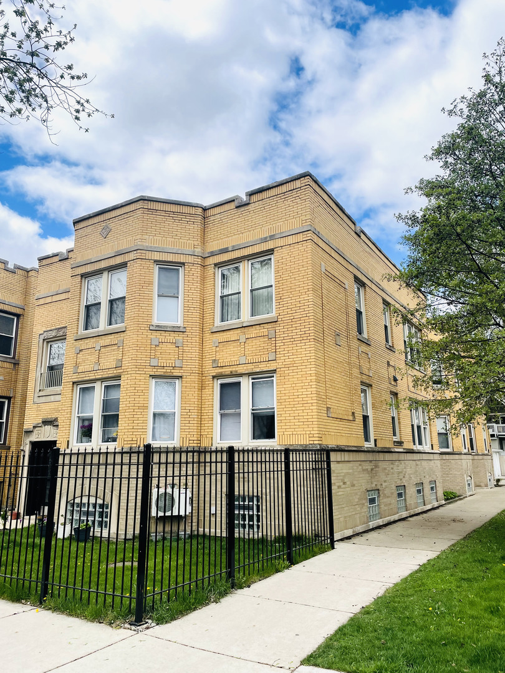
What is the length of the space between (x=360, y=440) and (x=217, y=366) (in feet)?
14.3

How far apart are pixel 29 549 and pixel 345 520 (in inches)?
279

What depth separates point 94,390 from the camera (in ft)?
46.1

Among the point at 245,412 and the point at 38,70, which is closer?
the point at 38,70

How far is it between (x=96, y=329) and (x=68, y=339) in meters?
1.11

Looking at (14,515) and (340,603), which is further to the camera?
(14,515)

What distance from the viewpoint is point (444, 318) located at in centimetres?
1201

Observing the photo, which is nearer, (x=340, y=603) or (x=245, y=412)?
(x=340, y=603)

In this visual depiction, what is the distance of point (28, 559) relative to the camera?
984 cm

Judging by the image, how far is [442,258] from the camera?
1193cm

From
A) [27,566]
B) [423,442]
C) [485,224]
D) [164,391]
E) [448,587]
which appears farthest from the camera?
[423,442]

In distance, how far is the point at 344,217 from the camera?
15266 mm

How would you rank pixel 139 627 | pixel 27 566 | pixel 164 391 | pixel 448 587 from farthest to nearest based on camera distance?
pixel 164 391 → pixel 27 566 → pixel 448 587 → pixel 139 627

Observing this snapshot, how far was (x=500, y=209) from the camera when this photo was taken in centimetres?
1132

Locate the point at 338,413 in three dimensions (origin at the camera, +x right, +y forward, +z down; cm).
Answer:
(217, 1284, 193)

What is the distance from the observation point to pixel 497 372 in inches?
416

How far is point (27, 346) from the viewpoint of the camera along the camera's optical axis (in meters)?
19.3

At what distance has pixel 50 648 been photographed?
5160mm

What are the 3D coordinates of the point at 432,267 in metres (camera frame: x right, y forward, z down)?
(4.29, 12.17, -1.64)

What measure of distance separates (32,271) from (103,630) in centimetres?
1705

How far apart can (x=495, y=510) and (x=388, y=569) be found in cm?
1118

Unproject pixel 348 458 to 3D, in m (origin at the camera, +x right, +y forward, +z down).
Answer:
(2.42, 12.82, 3.06)

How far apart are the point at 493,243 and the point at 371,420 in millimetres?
6232
